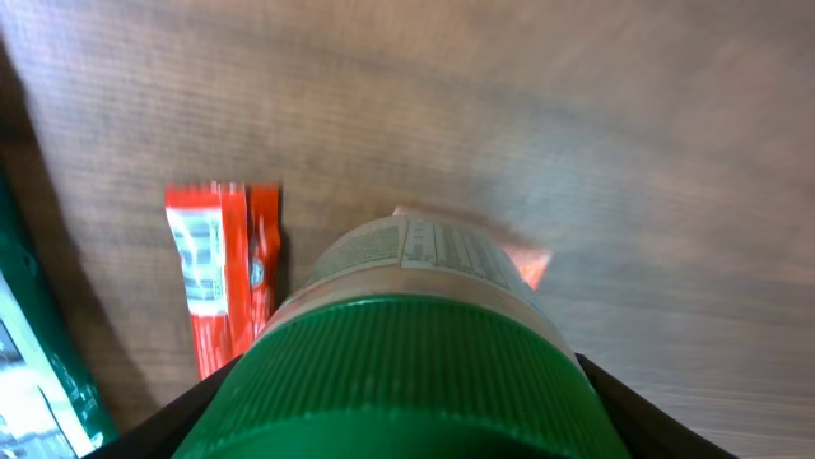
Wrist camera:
Prompt: If the package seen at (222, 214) were slid sideways to the nearer side edge of the photo, which edge would it reach, right or left?
Response: left

Prompt: If the camera turned toward the package and badly overshot, from which edge of the view would the package leave, left or right?
Response: right

